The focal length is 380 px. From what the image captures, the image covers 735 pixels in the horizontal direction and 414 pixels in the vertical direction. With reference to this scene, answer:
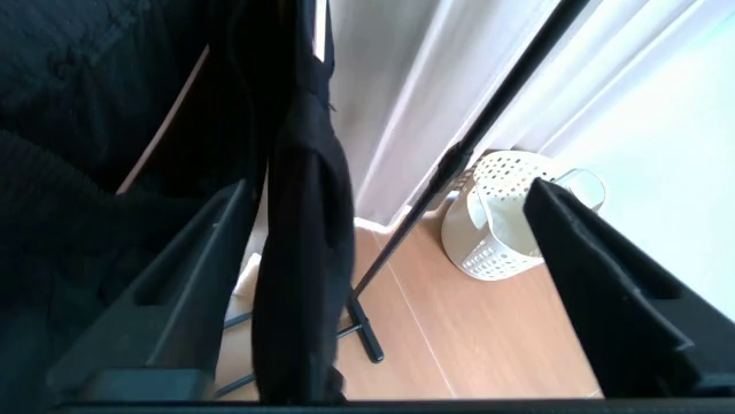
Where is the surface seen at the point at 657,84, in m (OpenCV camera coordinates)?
(0.895, -0.376, 1.138)

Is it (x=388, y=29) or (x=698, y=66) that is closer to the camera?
(x=388, y=29)

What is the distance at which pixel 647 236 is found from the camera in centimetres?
129.6

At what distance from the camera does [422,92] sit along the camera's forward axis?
78.3 centimetres

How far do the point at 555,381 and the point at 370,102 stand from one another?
1.129 metres

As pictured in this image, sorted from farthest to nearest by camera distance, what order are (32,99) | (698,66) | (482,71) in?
(698,66)
(482,71)
(32,99)

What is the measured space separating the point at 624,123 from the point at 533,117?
0.442 metres

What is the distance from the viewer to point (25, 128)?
6.60 inches

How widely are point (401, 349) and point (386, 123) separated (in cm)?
76.4

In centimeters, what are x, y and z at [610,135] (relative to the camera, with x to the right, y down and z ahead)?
(86.5, -25.5, 131.2)

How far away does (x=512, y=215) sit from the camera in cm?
142.5

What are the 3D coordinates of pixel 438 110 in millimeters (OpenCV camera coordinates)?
(160, -210, 816)

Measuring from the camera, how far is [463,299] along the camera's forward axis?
1.297m

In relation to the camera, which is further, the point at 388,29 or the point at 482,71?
the point at 482,71

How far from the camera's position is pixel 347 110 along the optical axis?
69.9cm

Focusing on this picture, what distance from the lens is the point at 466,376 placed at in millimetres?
1173

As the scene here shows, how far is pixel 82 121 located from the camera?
19.7cm

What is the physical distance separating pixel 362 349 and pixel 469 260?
0.445 metres

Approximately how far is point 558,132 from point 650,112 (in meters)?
0.267

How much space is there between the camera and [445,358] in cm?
118.6

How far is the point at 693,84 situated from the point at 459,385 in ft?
3.642

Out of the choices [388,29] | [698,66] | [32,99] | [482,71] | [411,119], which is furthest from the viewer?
[698,66]

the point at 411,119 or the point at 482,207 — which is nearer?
the point at 411,119
